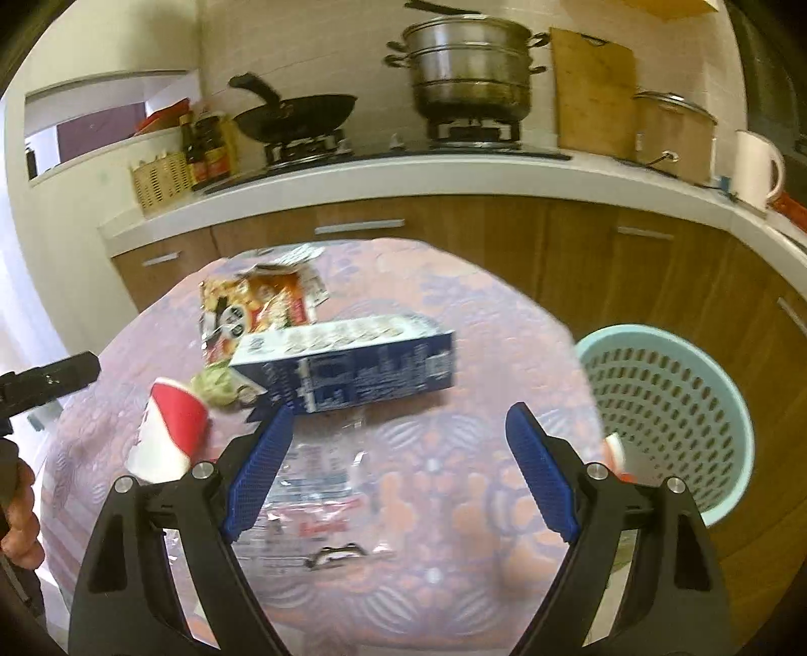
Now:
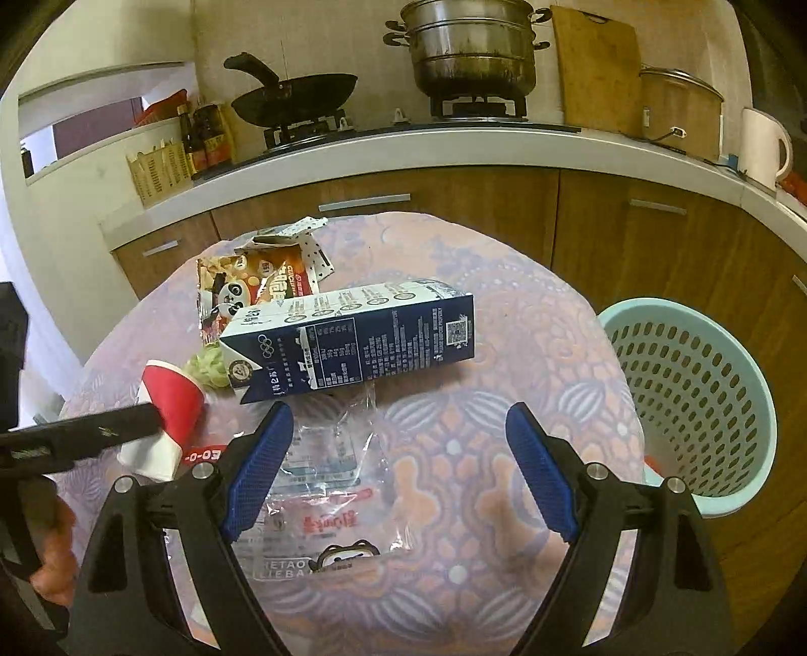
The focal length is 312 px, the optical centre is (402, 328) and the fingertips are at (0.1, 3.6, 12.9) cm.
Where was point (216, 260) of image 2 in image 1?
[219, 283]
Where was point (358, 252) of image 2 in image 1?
[352, 279]
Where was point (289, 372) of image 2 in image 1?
[290, 396]
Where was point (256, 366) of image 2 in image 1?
[261, 390]
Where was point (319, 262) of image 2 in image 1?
[315, 288]
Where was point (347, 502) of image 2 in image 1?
[339, 511]
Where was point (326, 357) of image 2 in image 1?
[323, 384]
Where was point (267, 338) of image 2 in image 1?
[271, 367]
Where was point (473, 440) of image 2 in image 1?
[449, 459]
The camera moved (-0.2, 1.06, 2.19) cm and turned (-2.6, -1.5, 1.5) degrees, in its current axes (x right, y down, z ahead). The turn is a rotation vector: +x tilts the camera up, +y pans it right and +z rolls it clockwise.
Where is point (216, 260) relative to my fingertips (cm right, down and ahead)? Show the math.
Same point in image 1: (219, 283)
Lens distortion: too large to triangulate
Depth by eye ~ 23.5 cm
Right of the camera ~ -16.4 cm
Down from the camera ~ -6.0 cm
Offset = (right, down, depth) - fingertips = (-16.4, -6.0, 23.5) - (0.1, 3.6, 12.9) = (-16.5, -9.6, 10.6) cm
Is that point where the fingertips would close? no
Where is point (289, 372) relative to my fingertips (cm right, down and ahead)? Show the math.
Same point in image 1: (290, 396)
Lens distortion: too large to triangulate
Depth by eye ~ 14.5 cm
Right of the camera ~ -5.5 cm
Down from the camera ~ 2.1 cm
Offset = (right, down, depth) - fingertips = (-5.5, 2.1, 14.5) - (0.1, 3.6, 12.9) = (-5.6, -1.5, 1.6) cm
Is that point where the fingertips would close? no
